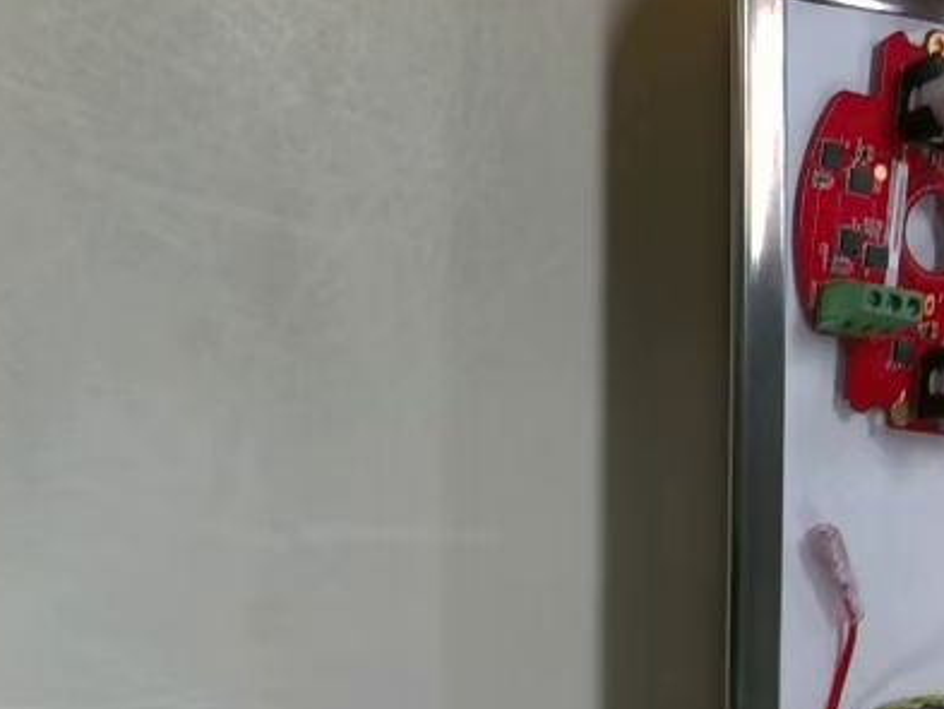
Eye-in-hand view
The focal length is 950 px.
Could you tell me how far apart the green connector at <837, 306> and the red circuit board at <856, 179> really are? In cm, please.
2.9 cm

What's the actual width across the green connector at <837, 306>? In cm, please.
1.1 cm

